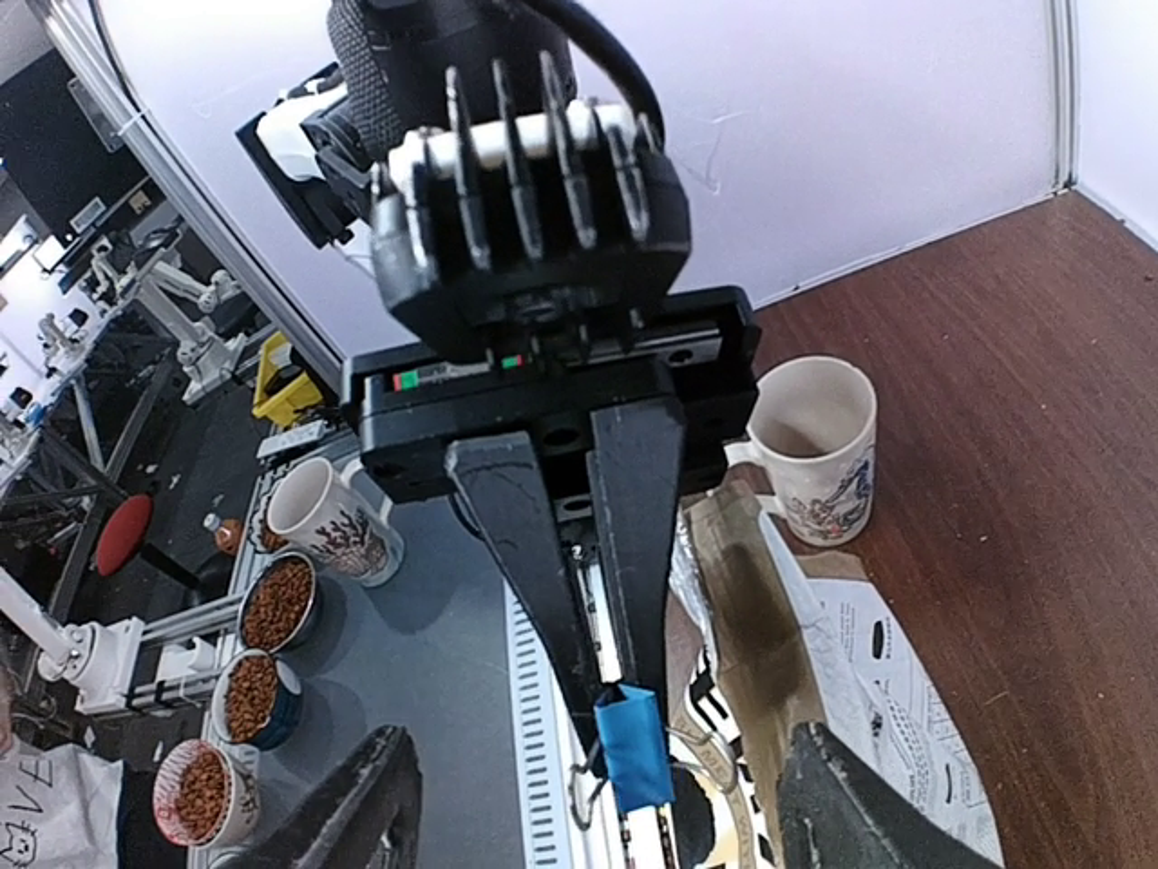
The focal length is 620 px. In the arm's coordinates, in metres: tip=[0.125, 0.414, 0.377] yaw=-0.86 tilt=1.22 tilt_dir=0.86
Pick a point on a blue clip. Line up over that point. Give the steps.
Blue clip: at (634, 737)
Where the gripper would land: (644, 784)
Error right in the picture ≈ -0.001 m
Error up in the picture ≈ 0.008 m
Picture right, in the arm's axes = (cos(yaw), sin(yaw)) = (cos(-0.86), sin(-0.86)) = (0.652, -0.758)
Picture up, in the arm's axes = (-sin(yaw), cos(yaw)) = (0.758, 0.652)
Move = error right * picture right + error up * picture up = -0.001 * (0.652, -0.758) + 0.008 * (0.758, 0.652) = (0.005, 0.006) m
Target = tip + move = (0.125, 0.414) + (0.005, 0.006) = (0.130, 0.420) m
Distance to move = sqrt(0.005^2 + 0.006^2) = 0.008 m
Already lined up (within 0.02 m)? 0.008 < 0.02, so yes
